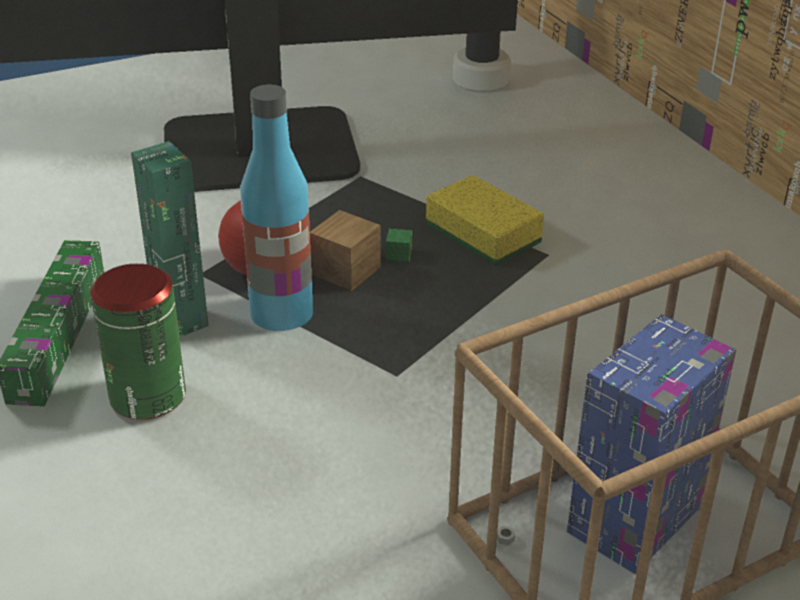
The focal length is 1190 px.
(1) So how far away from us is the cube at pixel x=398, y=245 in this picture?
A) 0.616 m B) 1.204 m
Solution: B
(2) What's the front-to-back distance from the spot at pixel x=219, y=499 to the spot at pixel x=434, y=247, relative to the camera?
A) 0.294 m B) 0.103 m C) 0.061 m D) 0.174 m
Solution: A
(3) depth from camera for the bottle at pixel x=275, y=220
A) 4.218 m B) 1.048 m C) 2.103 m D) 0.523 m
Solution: B
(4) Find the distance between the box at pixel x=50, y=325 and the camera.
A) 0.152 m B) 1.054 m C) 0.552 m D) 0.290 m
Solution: B
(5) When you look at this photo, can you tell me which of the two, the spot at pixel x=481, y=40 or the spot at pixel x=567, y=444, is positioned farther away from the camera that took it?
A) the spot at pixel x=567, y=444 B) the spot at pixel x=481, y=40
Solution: B
